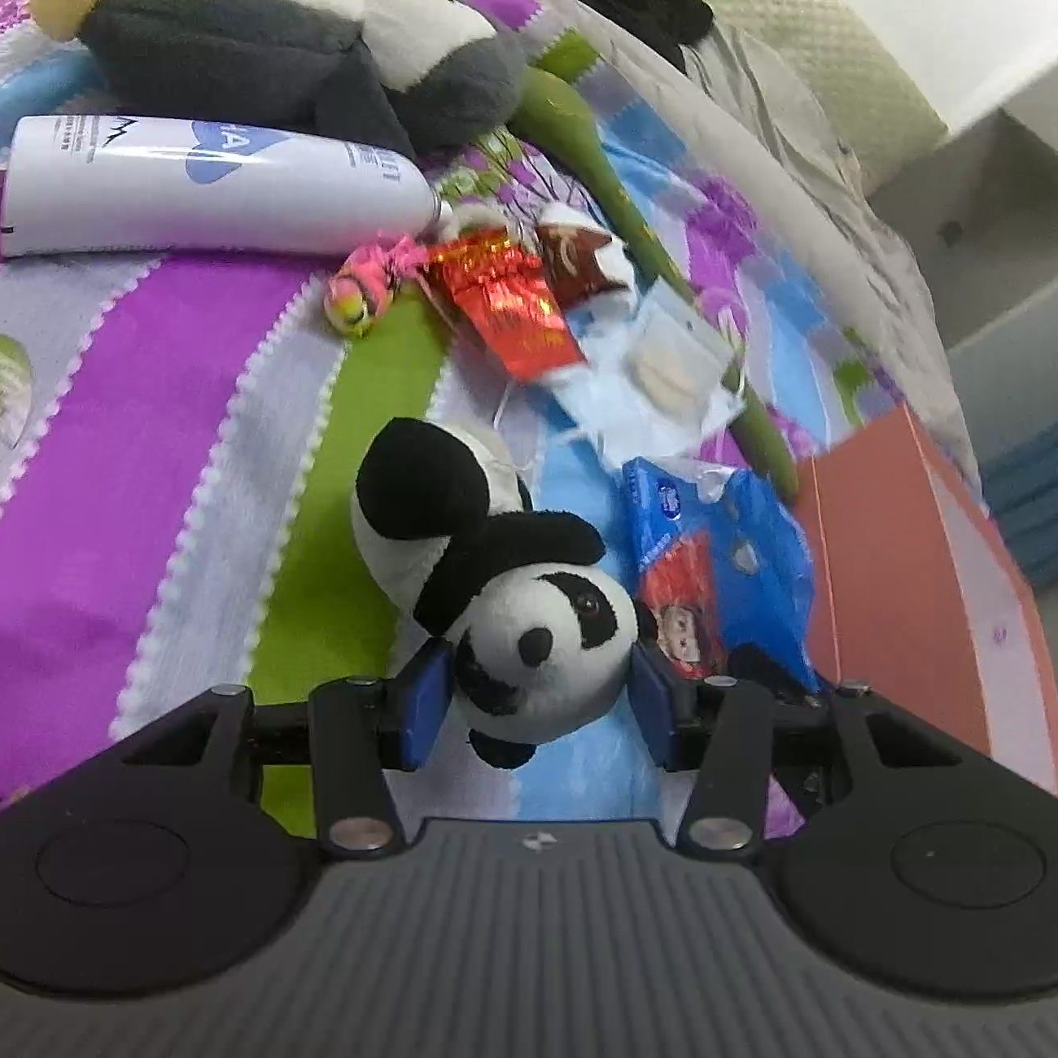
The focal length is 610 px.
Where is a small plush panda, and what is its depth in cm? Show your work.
Pixel: (504, 578)
Edges: (401, 418), (587, 722)
Size in the image = √((587 - 401)² + (722 - 418)²) = 356 px
True size ≈ 8.6 cm
Distance from the camera = focal length × true size / size in the image = 610 × 8.6 / 356 = 14.7 cm
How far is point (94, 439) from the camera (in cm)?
16.3
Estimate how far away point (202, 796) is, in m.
0.060
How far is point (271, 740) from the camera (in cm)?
8.9
